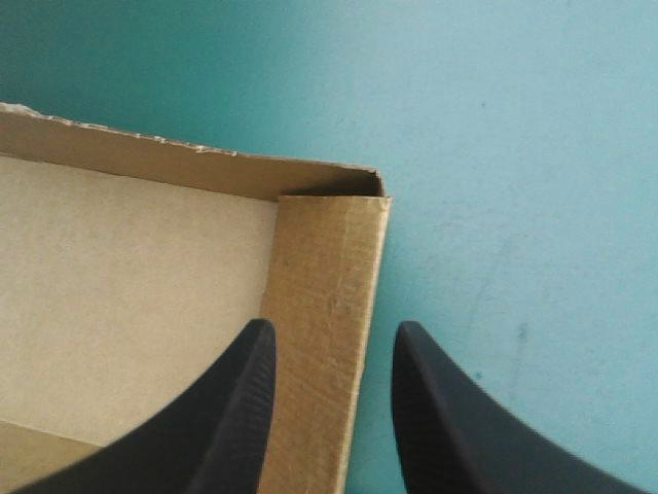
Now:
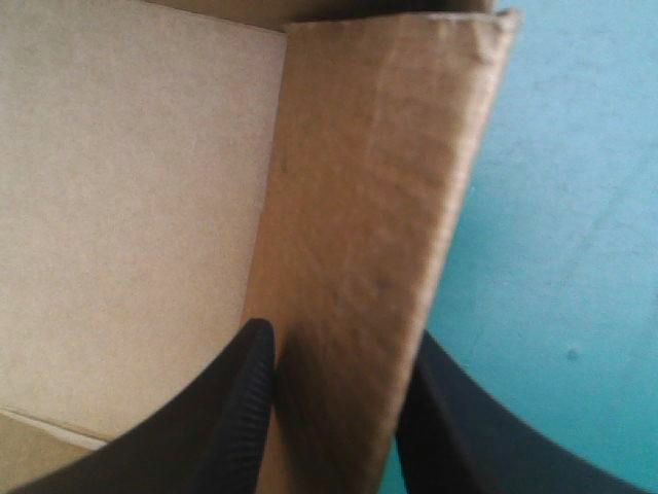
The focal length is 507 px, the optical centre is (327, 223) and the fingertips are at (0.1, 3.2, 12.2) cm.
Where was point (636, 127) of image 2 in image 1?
[487, 246]
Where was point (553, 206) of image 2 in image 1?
[453, 289]
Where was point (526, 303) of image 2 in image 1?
[448, 346]
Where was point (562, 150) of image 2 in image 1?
[453, 260]
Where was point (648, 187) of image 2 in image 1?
[500, 277]
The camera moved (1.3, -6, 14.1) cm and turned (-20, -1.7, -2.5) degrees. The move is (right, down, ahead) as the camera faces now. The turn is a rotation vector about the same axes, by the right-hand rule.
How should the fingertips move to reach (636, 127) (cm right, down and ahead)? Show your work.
In image 1: (487, 246)
Lens distortion: small
Corrected for the turn = (487, 246) rotated by (20, 1.7, 2.5) degrees = (514, 71)
Shift in x = 514 − 636 = -122 px
Pixels from centre = 514 − 327 = 187 px
Depth = (focal length × move right − pixels from centre × move ahead) ÷ shift = (507 × 1.3 − 187 × 14.1) ÷ (-122) = (659.1 − 2636.7) ÷ (-122) = -1977.6 ÷ (-122) = 16.2 cm
Right of the camera = (x − centre x) × depth ÷ focal length = (636 − 327) × 16.2 ÷ 507 = 9.9 cm
Down from the camera = (y − centre y) × depth ÷ focal length = (127 − 223) × 16.2 ÷ 507 = -3.1 cm
Offset = (right, down, depth) − fingertips = (9.9, -3.1, 16.2) − (0.1, 3.2, 12.2) = (9.8, -6.3, 4.0) cm
Between the fingers? no
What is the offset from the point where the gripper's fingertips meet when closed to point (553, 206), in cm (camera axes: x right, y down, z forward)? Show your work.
In image 1: (453, 289)
Lens distortion: small
Corrected for the turn = (453, 289) rotated by (20, 1.7, 2.5) degrees = (472, 116)
Shift in y = 116 − 206 = -90 px
Pixels from centre = 116 − 223 = -107 px
Depth = (focal length × move down − pixels from centre × move ahead) ÷ shift = (507 × (-6) − (-107) × 14.1) ÷ (-90) = (-3042 − (-1508.7)) ÷ (-90) = -1533.3 ÷ (-90) = 17.0 cm
Right of the camera = (x − centre x) × depth ÷ focal length = (553 − 327) × 17.0 ÷ 507 = 7.6 cm
Down from the camera = (y − centre y) × depth ÷ focal length = (206 − 223) × 17.0 ÷ 507 = -0.6 cm
Offset = (right, down, depth) − fingertips = (7.6, -0.6, 17.0) − (0.1, 3.2, 12.2) = (7.5, -3.8, 4.8) cm
Between the fingers? no
